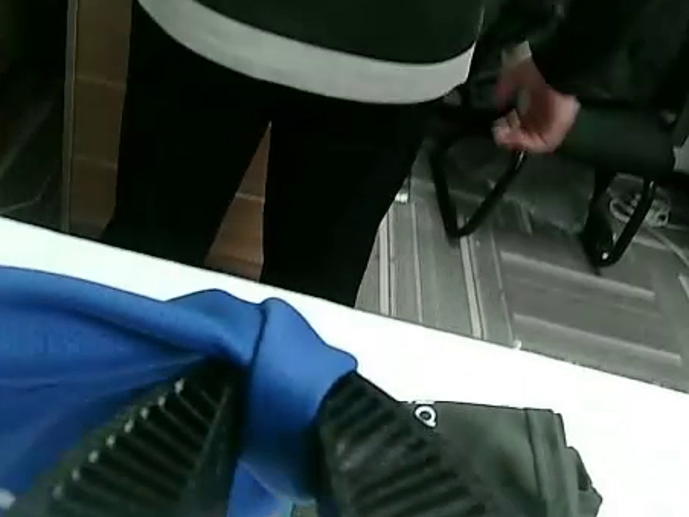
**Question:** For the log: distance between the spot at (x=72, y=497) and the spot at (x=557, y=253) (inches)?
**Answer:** It comes to 80.9 inches.

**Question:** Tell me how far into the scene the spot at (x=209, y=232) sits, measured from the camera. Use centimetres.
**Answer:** 91.8 centimetres.

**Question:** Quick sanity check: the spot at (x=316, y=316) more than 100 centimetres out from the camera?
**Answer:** No.

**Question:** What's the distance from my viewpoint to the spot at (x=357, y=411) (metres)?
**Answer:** I'd say 0.112 metres.

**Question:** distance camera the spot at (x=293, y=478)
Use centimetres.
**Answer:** Close to 12.2 centimetres.

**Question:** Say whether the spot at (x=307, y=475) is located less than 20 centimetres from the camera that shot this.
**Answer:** Yes.

